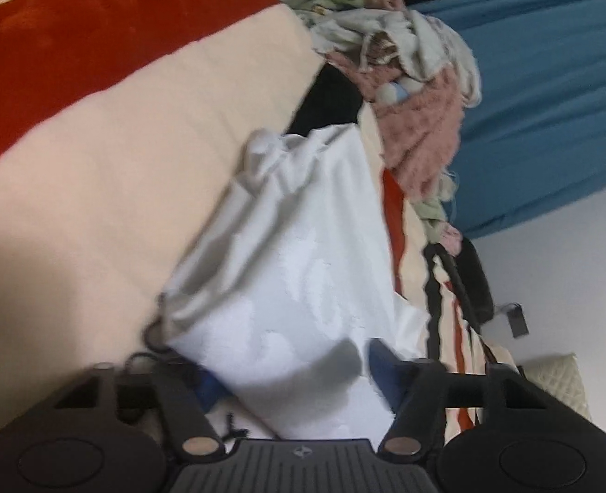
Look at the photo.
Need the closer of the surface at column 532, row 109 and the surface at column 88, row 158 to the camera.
The surface at column 88, row 158
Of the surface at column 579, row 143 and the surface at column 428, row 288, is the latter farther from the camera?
No
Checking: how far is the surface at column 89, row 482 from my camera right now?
Approximately 4.3 centimetres
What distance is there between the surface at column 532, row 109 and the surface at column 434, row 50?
Approximately 87.6 centimetres
